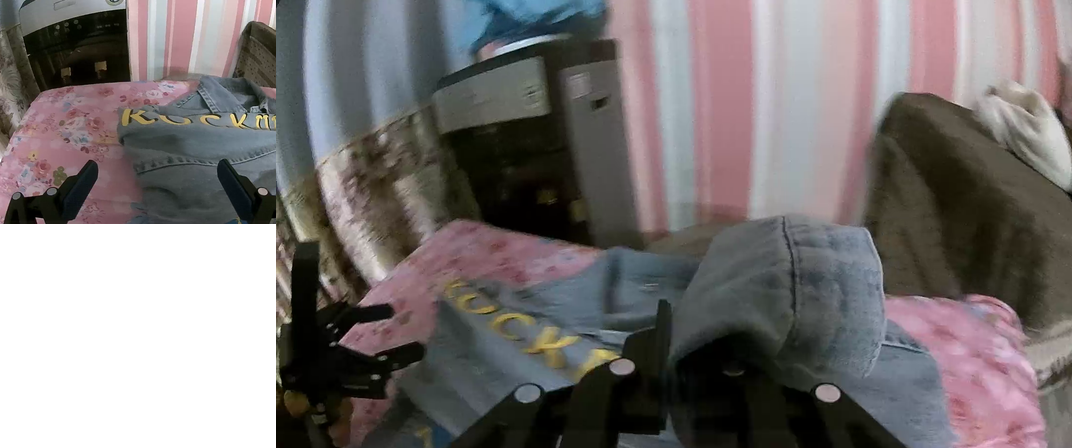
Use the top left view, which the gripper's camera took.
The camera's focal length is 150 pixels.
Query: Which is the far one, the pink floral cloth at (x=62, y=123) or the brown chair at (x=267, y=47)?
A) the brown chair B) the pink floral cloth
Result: A
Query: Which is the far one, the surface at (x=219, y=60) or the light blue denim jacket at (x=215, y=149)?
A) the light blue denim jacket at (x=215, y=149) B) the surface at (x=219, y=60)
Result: B
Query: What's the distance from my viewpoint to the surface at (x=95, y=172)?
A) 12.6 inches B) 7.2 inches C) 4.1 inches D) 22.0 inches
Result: C
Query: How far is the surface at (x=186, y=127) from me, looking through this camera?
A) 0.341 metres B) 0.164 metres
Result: B
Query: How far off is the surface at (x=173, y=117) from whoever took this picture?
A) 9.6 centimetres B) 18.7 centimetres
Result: B
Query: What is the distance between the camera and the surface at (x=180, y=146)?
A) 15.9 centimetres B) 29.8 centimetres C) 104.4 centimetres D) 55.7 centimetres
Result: A
